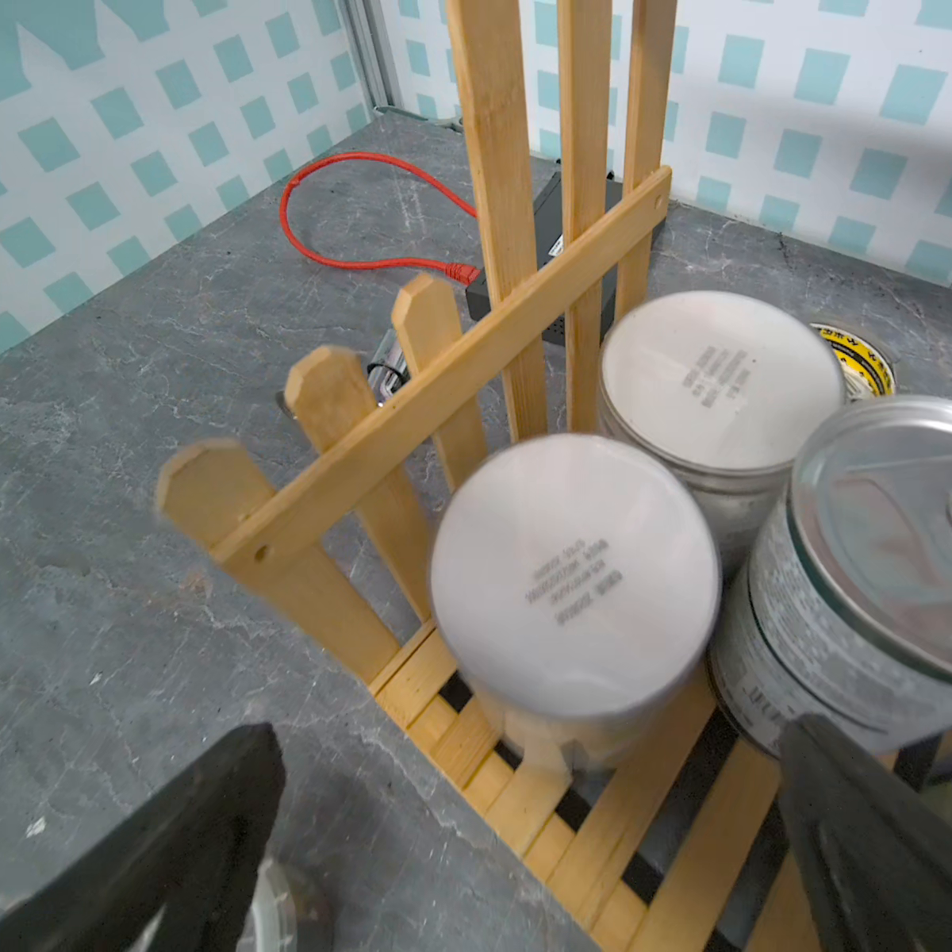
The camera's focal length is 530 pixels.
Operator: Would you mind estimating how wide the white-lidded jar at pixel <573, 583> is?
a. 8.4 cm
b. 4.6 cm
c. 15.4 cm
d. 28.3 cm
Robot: a
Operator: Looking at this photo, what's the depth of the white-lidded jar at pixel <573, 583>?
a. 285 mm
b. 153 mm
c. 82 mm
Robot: b
